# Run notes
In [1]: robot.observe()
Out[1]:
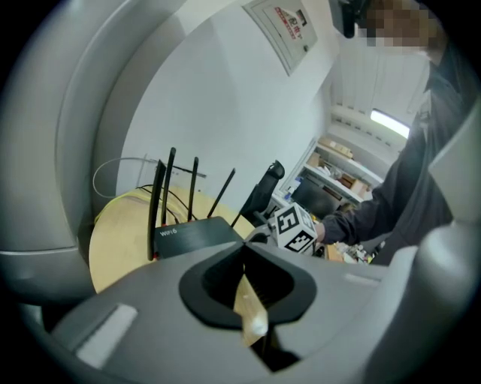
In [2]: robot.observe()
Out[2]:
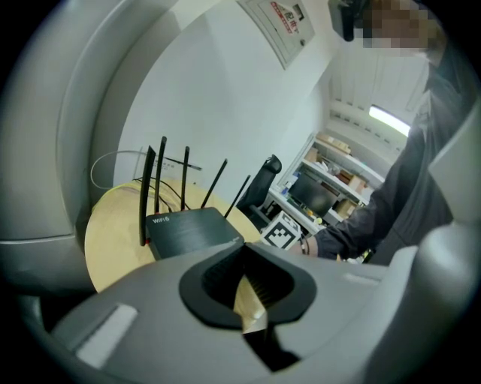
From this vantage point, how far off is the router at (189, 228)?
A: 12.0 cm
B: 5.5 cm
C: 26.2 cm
C
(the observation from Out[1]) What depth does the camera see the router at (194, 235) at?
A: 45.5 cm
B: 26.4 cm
B
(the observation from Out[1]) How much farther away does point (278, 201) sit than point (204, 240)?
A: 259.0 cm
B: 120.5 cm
B
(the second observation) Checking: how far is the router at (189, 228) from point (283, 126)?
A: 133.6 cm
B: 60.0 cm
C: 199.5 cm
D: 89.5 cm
D
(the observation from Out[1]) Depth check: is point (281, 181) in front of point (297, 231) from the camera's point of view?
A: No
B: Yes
A
